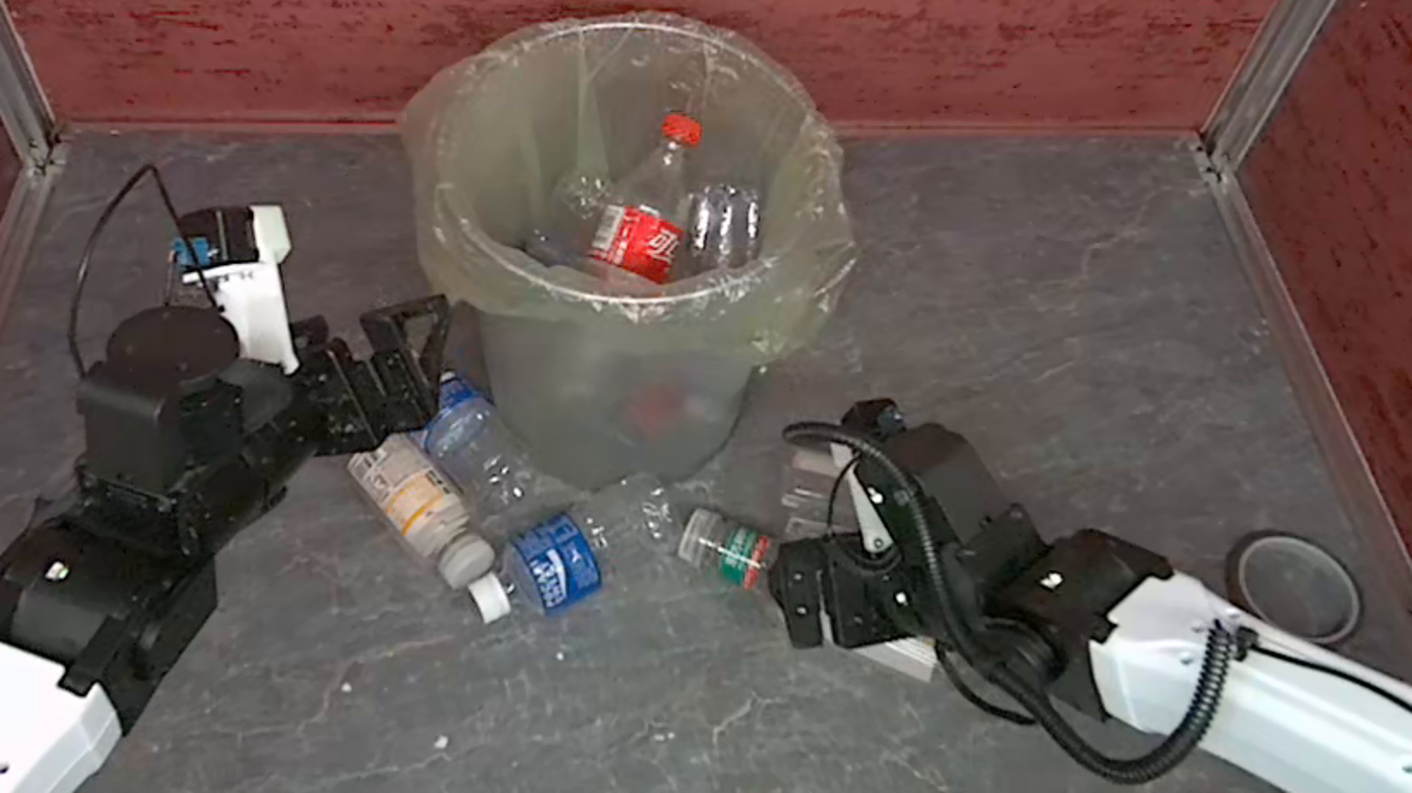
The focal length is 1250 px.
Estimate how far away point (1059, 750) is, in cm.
57.5
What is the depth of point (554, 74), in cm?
91.1
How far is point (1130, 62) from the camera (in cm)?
119.9
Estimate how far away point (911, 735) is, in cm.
87.6
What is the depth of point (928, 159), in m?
1.223
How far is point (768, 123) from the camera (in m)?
0.898
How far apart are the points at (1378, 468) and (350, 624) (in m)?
0.864
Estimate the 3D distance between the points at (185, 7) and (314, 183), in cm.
20.1
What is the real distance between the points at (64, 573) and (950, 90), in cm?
95.4
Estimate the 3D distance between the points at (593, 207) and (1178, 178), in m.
0.617
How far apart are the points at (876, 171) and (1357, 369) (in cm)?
44.5
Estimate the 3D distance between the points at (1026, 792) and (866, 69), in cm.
64.6
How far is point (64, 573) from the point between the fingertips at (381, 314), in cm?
26.1
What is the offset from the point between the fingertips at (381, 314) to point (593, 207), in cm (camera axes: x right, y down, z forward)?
13.1, -7.2, 21.9
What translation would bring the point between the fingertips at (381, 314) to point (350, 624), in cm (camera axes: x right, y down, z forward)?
-5.0, 23.9, 16.9
